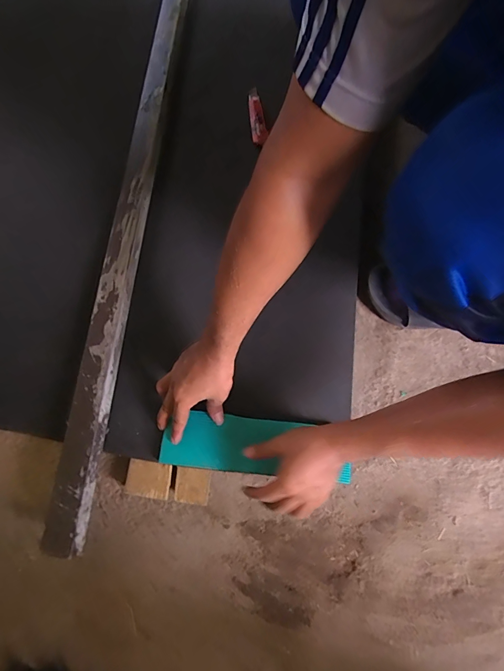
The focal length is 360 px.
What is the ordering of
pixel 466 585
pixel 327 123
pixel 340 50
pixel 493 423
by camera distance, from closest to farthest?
pixel 340 50, pixel 327 123, pixel 493 423, pixel 466 585

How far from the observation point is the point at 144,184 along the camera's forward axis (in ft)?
2.280

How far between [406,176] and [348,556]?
1.709 ft

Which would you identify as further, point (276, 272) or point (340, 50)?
point (276, 272)

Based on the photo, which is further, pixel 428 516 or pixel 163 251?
pixel 163 251

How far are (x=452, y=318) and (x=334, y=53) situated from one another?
236 mm

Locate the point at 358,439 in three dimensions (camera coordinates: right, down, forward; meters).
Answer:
(0.127, 0.124, 0.434)

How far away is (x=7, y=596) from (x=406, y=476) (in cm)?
62.5

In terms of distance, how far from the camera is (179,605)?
536 millimetres

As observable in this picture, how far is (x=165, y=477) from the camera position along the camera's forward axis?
0.564 m

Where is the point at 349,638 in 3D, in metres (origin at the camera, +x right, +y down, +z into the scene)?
(0.137, 0.428, 0.514)

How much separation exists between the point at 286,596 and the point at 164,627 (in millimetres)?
182

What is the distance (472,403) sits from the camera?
38.7 centimetres

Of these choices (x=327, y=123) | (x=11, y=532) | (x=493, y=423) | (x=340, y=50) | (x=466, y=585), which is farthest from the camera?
(x=11, y=532)

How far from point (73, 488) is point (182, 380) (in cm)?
23.0

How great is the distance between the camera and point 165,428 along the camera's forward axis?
0.566 m

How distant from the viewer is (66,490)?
1.740 ft

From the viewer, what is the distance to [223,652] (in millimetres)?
516

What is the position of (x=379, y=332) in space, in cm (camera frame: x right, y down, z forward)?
(22.5, -0.6, 64.2)

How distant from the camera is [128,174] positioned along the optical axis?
0.697 meters

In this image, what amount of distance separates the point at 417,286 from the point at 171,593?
0.548 m

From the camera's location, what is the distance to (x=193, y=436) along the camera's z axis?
555mm

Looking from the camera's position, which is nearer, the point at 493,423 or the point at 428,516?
the point at 493,423
